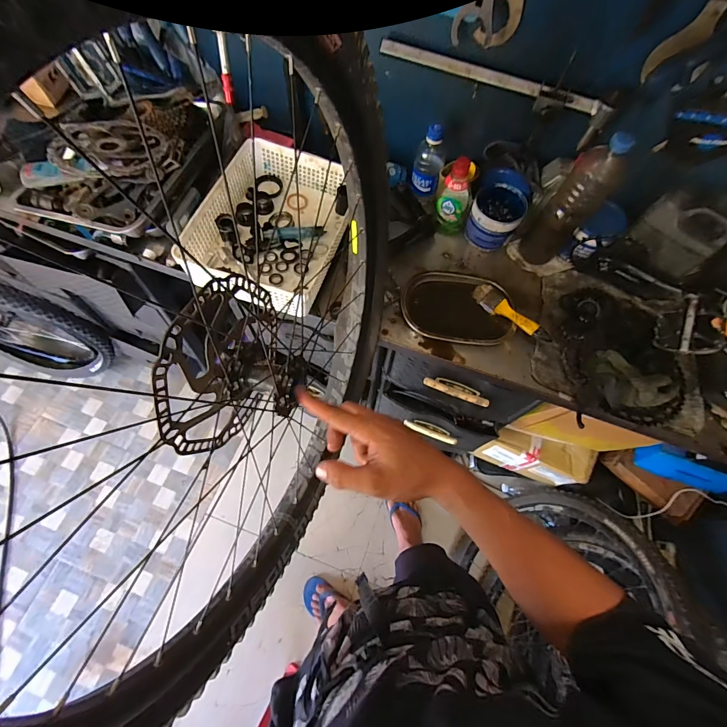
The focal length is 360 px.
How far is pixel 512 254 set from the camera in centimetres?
78.0

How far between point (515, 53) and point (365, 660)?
86.4cm

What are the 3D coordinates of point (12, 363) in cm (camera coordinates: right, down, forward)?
(-143.6, 0.1, 148.5)

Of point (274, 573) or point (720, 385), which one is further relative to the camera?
point (720, 385)

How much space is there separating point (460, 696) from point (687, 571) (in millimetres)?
1103

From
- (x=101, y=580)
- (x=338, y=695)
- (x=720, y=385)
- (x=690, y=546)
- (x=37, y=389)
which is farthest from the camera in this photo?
(x=37, y=389)

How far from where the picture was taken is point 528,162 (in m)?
0.685

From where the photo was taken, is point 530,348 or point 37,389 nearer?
point 530,348

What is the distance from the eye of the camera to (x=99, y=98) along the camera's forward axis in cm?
77.4

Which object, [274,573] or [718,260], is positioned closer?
[274,573]

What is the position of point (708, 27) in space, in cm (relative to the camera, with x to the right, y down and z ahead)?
(44.8, -43.6, 47.1)

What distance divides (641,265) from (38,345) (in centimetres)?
196.6

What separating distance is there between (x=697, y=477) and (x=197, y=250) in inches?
46.80

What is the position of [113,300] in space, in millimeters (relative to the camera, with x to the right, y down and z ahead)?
(-701, -177, 1017)

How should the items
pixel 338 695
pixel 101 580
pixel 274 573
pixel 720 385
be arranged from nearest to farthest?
pixel 338 695
pixel 274 573
pixel 720 385
pixel 101 580

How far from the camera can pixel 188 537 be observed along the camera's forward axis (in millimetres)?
1318

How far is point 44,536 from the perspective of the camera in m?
1.253

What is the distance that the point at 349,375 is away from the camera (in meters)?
0.653

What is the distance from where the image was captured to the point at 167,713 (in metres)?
0.332

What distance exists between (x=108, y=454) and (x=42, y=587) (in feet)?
1.463

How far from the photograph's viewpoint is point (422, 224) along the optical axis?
29.53 inches

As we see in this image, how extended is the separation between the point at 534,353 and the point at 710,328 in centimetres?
30.7

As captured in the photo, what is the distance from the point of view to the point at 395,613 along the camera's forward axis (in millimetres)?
512
